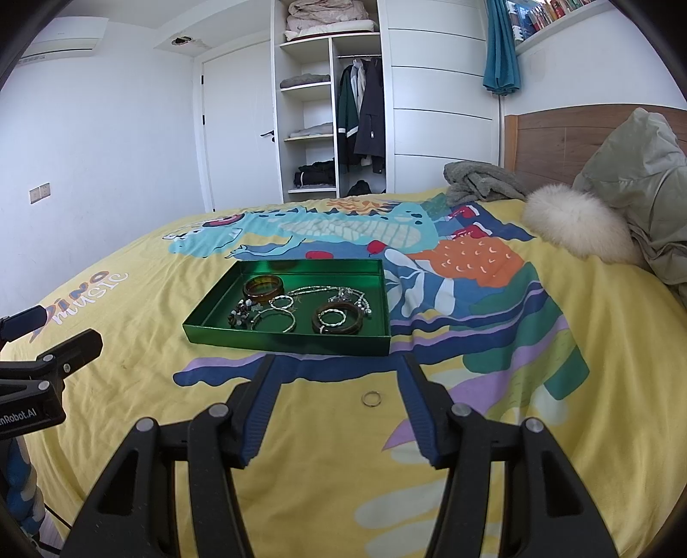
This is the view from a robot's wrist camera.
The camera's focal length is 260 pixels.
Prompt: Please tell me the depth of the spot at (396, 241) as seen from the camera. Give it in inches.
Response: 25.3 inches.

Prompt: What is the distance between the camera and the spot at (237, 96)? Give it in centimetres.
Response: About 181.5 centimetres from the camera.

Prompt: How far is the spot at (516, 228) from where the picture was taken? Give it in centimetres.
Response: The depth is 47.1 centimetres.

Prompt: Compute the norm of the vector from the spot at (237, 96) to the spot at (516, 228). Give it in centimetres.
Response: That's roughly 251.1 centimetres.

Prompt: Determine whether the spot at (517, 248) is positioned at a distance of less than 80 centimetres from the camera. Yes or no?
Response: yes

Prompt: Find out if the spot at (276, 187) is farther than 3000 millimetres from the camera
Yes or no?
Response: no

